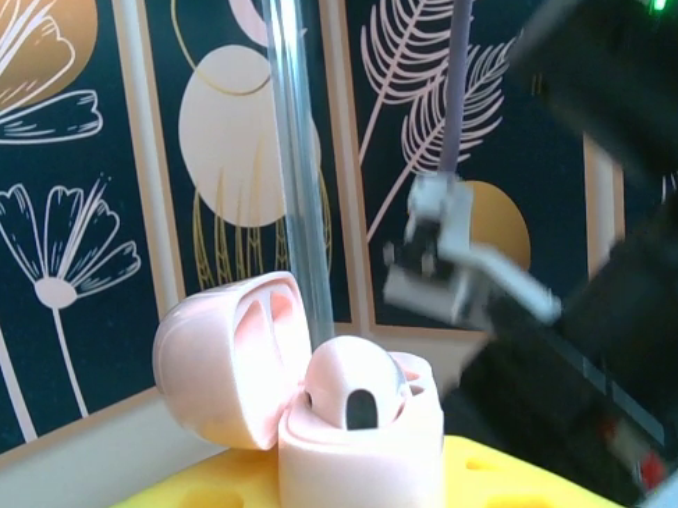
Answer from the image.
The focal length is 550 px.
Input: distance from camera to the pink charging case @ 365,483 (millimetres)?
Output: 60 millimetres
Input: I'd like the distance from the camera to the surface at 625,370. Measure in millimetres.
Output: 160 millimetres
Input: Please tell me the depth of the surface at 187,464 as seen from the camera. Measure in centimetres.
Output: 68.3 centimetres
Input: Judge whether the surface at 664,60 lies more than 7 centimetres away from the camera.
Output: yes
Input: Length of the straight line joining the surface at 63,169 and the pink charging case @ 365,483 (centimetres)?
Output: 58.9 centimetres
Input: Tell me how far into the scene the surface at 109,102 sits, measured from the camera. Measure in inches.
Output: 24.0 inches
